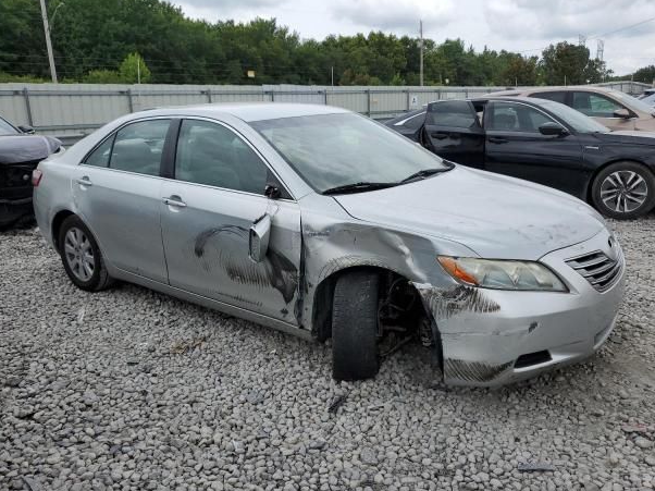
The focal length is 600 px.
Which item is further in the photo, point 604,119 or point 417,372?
point 604,119

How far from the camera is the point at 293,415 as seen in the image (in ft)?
10.2

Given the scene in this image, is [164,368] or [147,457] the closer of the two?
[147,457]

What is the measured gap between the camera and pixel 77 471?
8.91 feet

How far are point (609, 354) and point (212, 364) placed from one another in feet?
7.84

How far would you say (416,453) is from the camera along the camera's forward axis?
9.15 feet

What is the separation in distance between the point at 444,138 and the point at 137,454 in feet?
21.0

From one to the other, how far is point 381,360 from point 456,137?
5.34m

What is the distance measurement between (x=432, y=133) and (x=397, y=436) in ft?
20.0

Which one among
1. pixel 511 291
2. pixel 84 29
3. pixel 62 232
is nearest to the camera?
pixel 511 291

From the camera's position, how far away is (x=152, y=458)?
280 centimetres

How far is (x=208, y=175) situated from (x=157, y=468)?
1822 mm

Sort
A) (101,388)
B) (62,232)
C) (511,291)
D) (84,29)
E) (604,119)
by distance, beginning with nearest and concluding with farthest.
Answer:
(511,291) < (101,388) < (62,232) < (604,119) < (84,29)

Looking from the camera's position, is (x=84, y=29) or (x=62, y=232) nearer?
(x=62, y=232)

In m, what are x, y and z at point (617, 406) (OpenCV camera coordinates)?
(1.47, 0.82, 3.06)

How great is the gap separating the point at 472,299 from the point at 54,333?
2.95m

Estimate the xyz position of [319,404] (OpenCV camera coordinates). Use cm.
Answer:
(-4, 85, 321)

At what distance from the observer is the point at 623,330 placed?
3.91m

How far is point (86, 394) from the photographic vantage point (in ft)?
11.1

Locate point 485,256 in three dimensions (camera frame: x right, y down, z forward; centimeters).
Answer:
(74, 5, 282)

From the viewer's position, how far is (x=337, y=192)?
342cm

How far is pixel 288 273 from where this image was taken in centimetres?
338

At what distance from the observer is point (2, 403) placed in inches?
130
